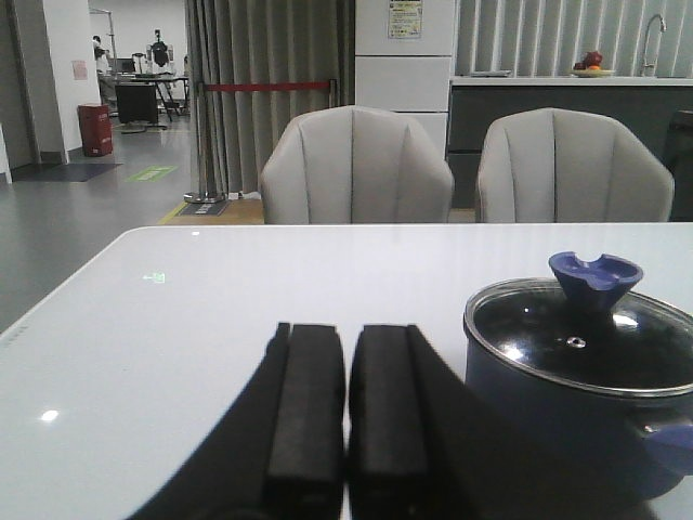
Query: how far away is the surface at [536, 206] from the camera in this shot
[A] 1.40m [B] 0.99m
Result: A
Query: So which is further, the surface at [276, 426] or the surface at [81, 469]?
[A] the surface at [276, 426] [B] the surface at [81, 469]
Result: B
Query: dist the surface at [536, 206] to the surface at [569, 138]?
[A] 1.26m [B] 0.68m [C] 0.20m [D] 0.37m
Result: C
Query: I'm trying to figure out if the surface at [275, 316] or the surface at [547, 186] is closer to the camera. Which?
[A] the surface at [275, 316] [B] the surface at [547, 186]
Result: A
Query: Could you estimate how far the surface at [569, 138] is from the camera?
[A] 1.40m [B] 0.91m
Result: A
Query: Find the distance between the surface at [417, 155] and the camera.
[A] 1.35m [B] 0.34m [C] 0.68m
Result: A
